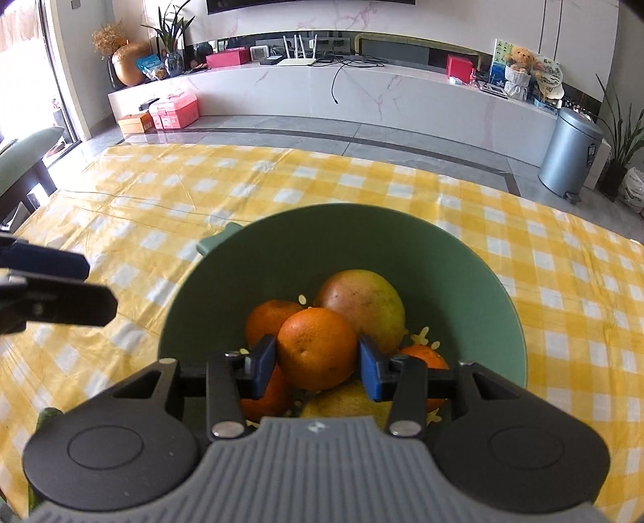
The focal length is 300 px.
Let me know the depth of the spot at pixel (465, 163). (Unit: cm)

118.0 cm.

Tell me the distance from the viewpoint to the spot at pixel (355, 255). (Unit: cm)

21.6 cm.

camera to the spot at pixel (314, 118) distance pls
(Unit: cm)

148.9 cm.

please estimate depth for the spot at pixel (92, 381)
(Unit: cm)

19.6 cm.

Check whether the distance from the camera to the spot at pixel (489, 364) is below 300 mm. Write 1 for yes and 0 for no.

1

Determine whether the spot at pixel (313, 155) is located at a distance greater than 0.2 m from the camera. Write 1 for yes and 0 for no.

1

